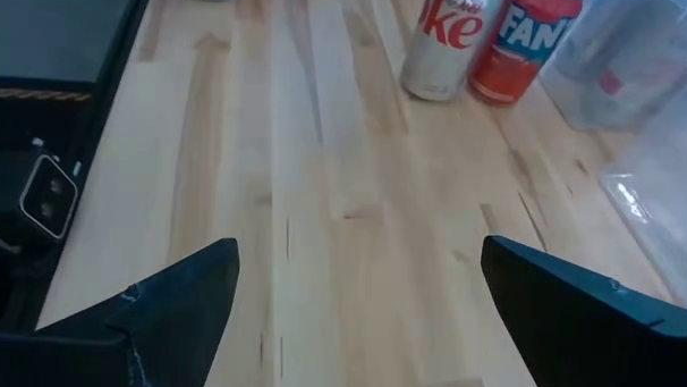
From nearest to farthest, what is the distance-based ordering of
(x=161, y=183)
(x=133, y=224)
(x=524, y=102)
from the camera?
(x=133, y=224), (x=161, y=183), (x=524, y=102)

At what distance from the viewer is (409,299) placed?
0.264m

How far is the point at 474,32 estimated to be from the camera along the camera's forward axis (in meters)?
0.324

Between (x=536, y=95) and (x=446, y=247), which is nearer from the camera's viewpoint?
(x=446, y=247)

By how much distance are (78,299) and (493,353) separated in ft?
0.898

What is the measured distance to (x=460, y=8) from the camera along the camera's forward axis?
1.013ft

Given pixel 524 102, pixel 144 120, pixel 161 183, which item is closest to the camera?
pixel 161 183

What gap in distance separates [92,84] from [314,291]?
0.280 m

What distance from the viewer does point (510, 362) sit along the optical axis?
249 millimetres

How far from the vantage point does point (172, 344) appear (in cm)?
7.1

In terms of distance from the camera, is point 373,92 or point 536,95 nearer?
point 373,92

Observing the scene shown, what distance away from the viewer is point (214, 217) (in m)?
0.276

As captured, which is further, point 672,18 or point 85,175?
point 672,18

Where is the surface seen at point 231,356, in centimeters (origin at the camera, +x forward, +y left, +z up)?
(22.3, 6.8, -10.0)

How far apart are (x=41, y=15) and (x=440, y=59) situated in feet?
6.955

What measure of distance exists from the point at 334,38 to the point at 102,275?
34.4cm

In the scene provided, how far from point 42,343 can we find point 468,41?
14.07 inches

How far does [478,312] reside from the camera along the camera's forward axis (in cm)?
26.6

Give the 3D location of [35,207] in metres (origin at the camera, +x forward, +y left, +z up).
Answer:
(0.215, 0.185, -0.008)

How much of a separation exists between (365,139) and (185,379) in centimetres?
29.2

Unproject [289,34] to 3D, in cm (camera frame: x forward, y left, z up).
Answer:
(42.6, 6.3, 18.4)

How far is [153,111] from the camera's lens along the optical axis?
32.7 cm

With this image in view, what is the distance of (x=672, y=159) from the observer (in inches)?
15.91
